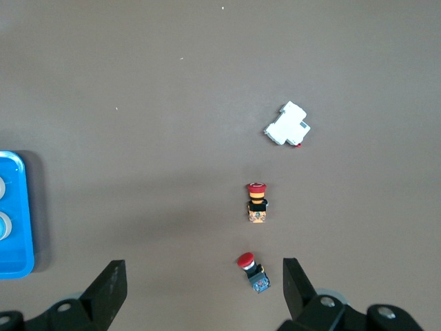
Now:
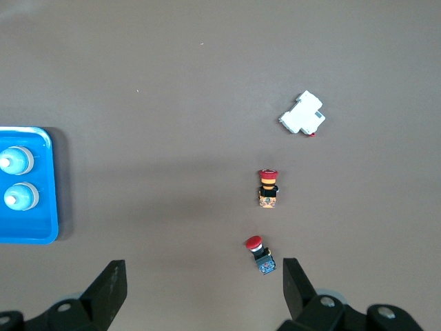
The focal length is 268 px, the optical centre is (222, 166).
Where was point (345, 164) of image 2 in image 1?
[333, 173]
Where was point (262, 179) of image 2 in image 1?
[251, 193]
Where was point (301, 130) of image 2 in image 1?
[287, 141]
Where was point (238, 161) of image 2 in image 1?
[225, 175]
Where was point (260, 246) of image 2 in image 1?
[253, 263]
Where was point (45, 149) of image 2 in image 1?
[18, 174]
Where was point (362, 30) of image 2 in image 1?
[340, 40]
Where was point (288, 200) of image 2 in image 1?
[278, 213]
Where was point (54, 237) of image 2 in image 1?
[30, 269]
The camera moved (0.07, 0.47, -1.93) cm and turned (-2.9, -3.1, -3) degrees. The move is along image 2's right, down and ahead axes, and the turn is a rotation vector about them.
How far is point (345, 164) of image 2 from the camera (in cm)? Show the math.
Match in image 1: (333, 173)
Lens distortion: small
Without the rotation = (333, 173) rotated by (2.9, 3.1, 3) degrees = (350, 166)
Disparity in x = 350 - 345 = 5 px, too small to triangulate
Depth by eye ≈ 56.4 cm
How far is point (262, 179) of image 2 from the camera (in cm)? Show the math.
Match in image 1: (251, 193)
Lens distortion: small
Without the rotation = (251, 193) rotated by (2.9, 3.1, 3) degrees = (265, 181)
Disparity in x = 265 - 262 = 3 px, too small to triangulate
Depth by eye ≈ 55.6 cm
